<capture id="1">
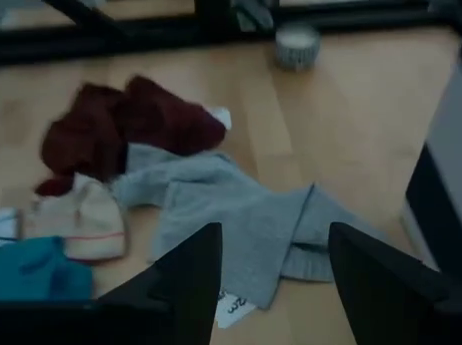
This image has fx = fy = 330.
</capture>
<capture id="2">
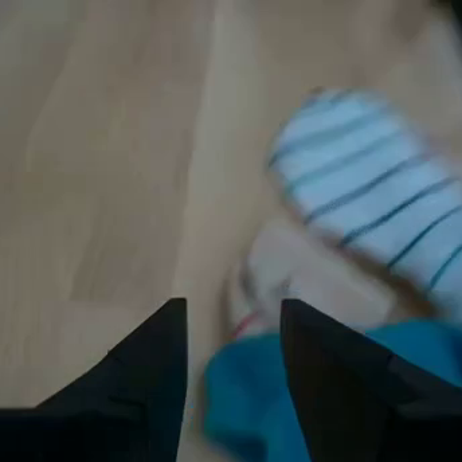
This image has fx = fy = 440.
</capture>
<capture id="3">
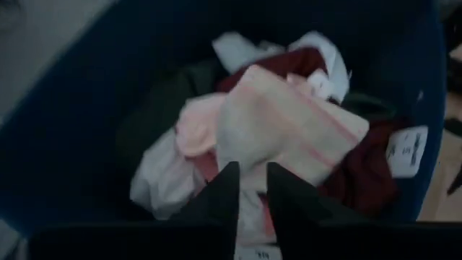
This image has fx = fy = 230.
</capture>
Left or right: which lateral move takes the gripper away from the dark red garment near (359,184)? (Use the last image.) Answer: left
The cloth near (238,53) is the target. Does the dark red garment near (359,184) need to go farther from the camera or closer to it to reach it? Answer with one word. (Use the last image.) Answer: farther
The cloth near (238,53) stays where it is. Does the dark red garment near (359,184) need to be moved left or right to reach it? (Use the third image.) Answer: left
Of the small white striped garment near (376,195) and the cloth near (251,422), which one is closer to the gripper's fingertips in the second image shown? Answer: the cloth
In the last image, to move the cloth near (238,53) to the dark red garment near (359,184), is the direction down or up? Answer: down
